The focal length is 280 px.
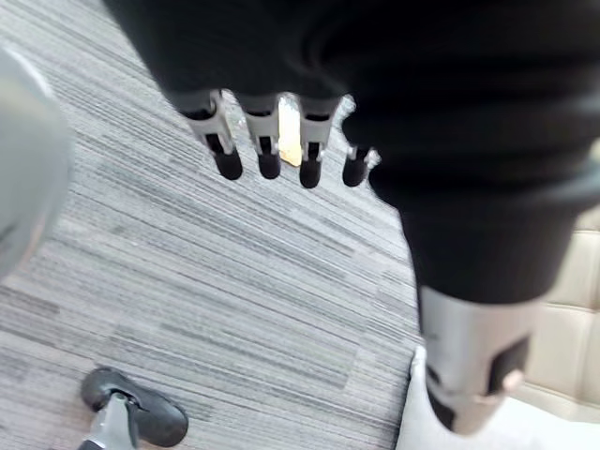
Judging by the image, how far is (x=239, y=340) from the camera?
0.524 metres

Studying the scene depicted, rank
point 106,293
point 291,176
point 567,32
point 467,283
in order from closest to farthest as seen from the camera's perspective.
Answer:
point 567,32 → point 467,283 → point 106,293 → point 291,176

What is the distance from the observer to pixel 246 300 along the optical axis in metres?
0.535

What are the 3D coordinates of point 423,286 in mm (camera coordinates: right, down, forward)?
(35, 16, 86)

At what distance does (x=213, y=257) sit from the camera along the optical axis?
0.524 meters

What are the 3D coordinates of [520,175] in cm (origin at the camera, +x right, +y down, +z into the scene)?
(4.4, -1.2, 5.8)

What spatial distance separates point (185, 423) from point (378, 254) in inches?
19.17

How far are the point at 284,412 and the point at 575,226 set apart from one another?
0.593 meters

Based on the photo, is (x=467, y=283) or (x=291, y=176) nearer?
(x=467, y=283)

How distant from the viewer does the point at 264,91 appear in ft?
0.236

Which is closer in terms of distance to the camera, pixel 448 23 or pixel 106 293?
pixel 448 23

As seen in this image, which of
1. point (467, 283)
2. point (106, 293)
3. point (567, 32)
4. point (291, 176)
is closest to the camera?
point (567, 32)

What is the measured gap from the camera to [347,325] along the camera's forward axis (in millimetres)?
599

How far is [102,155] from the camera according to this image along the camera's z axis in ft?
1.586

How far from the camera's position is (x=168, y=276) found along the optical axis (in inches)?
19.58

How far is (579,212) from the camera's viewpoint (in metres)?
0.061

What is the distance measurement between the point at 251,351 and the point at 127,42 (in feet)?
2.005

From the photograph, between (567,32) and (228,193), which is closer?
(567,32)

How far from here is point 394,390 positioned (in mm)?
621

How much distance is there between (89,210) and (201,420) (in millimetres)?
403

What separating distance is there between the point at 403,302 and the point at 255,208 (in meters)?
0.396

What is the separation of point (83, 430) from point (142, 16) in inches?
23.71

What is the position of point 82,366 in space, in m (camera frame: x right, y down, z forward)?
(-0.352, 0.209, 0.443)
